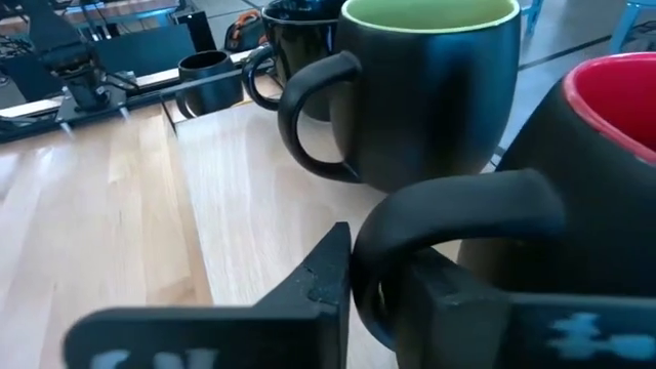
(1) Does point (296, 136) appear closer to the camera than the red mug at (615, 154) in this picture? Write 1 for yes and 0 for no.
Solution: 0
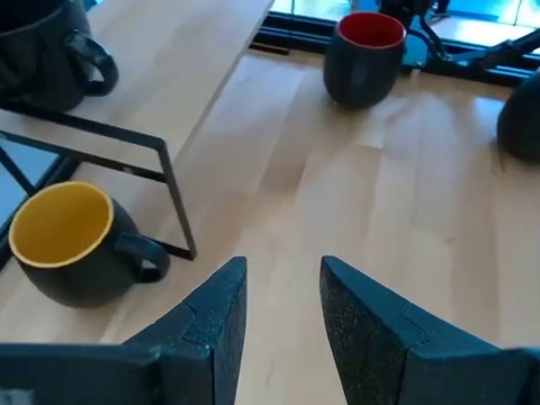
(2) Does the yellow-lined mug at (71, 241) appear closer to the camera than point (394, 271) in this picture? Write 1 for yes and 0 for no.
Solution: 1
